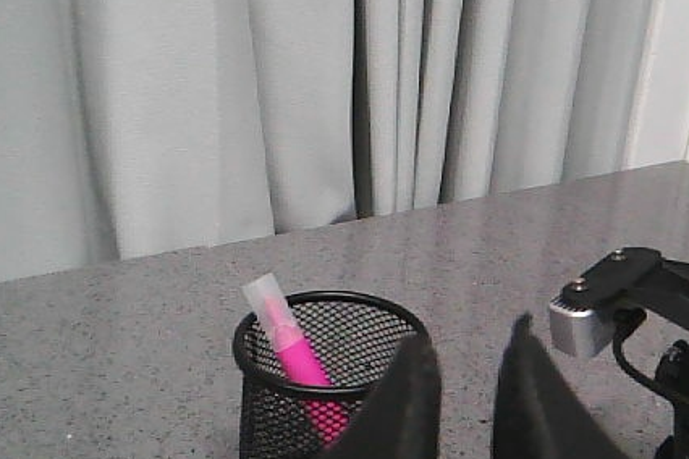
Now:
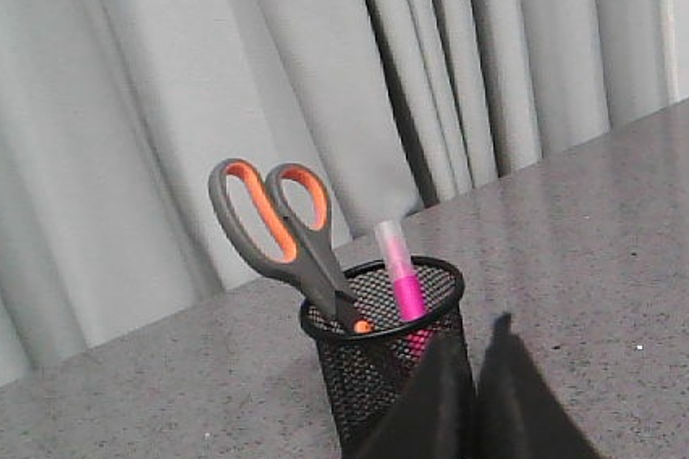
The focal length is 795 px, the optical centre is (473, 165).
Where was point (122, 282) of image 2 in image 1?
[6, 226]
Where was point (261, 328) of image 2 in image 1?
[154, 317]
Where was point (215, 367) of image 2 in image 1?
[93, 353]
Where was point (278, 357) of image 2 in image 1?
[168, 358]
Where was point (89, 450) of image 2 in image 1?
out of view
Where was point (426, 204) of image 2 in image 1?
[359, 214]
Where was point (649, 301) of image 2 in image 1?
[584, 388]
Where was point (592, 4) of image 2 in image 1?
[577, 52]
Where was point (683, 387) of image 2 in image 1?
out of view
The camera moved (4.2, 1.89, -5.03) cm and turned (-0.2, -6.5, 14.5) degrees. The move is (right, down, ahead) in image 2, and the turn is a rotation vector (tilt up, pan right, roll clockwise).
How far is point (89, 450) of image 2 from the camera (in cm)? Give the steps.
In image 1: out of view, so can't triangulate
Depth by eye ≈ 50.7 cm
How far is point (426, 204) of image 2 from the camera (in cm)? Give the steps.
In image 1: (359, 214)
Lens distortion: small
With the camera's turn undone = (359, 214) rotated by (0.2, 6.5, -14.5) degrees = (464, 226)
Disparity in x = 464 - 426 = 38 px
Pixels from centre = 464 - 473 = -9 px
Depth = (focal length * move right - pixels from centre * move ahead) / disparity = (795 * 4.2 - (-9) * (-5.03)) / 38 = (3339 - 45.27) / 38 = 3293.73 / 38 = 86.7 cm
